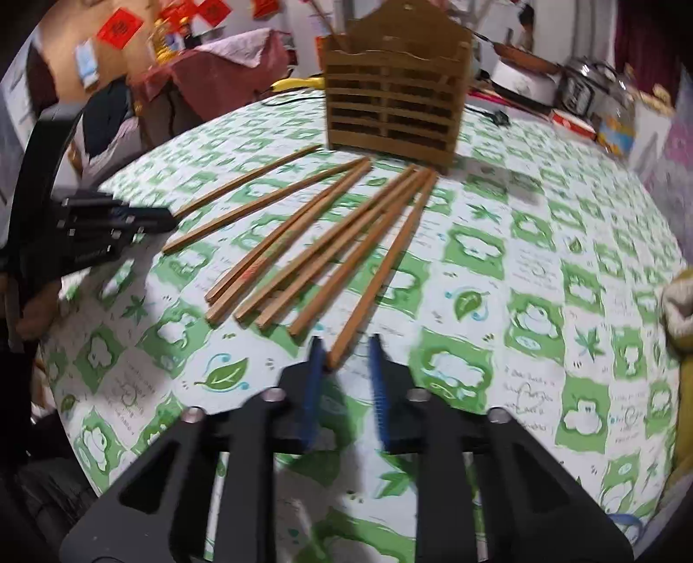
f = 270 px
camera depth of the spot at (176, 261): 17 centimeters
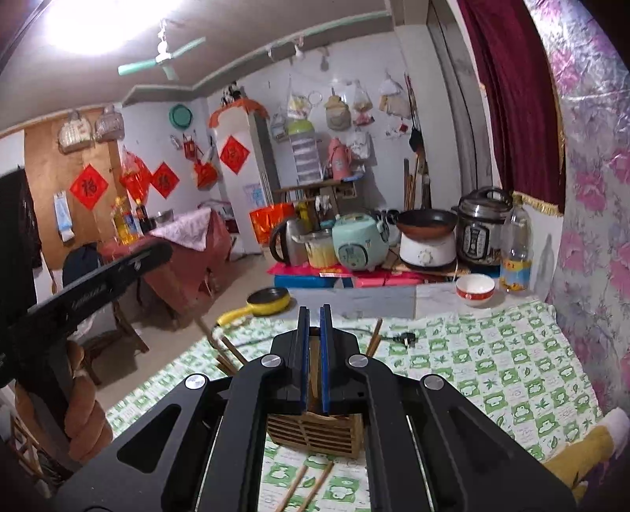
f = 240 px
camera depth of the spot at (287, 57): 201 centimeters
